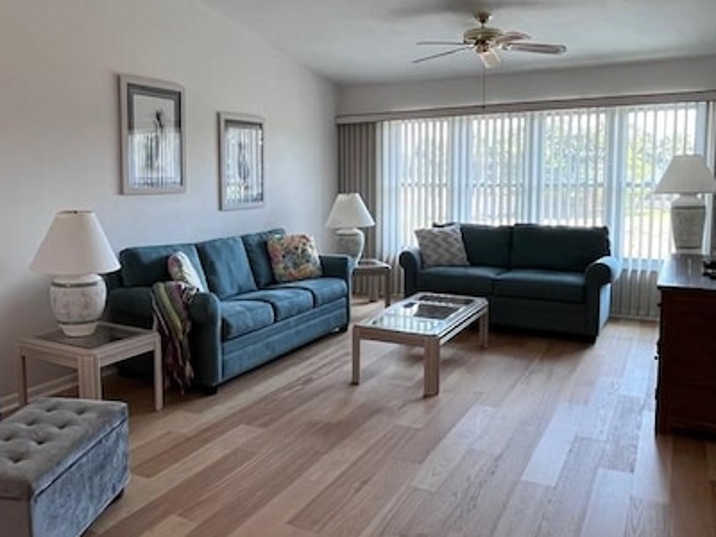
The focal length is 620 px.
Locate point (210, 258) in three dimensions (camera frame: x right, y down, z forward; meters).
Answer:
(-1.15, -0.08, 4.70)

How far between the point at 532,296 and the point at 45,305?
3.77m

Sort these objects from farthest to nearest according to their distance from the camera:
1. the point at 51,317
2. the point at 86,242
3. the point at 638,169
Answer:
the point at 638,169 > the point at 51,317 > the point at 86,242

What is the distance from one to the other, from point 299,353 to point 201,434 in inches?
63.0

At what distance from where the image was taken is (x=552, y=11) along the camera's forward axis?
4.72m

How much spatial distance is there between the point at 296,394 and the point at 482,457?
4.22 ft

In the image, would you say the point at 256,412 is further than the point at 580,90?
No

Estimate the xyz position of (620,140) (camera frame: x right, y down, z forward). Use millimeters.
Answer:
(2484, -1237, 6134)

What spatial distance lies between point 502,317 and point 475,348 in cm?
54

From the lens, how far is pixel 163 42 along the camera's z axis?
450cm

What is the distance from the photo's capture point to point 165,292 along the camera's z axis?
379cm

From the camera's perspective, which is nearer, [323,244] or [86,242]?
[86,242]

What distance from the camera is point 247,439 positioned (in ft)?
10.7

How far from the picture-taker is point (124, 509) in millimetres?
2531

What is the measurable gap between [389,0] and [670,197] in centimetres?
328

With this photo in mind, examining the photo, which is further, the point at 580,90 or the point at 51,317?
the point at 580,90

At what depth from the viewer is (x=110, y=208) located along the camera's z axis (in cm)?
420

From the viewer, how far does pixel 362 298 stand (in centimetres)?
712

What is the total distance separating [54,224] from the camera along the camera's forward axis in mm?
3251

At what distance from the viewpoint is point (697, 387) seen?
335cm

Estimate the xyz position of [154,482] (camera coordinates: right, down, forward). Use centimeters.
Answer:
(-92, 96, 277)

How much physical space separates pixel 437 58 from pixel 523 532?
182 inches

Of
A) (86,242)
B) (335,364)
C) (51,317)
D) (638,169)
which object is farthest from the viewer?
(638,169)
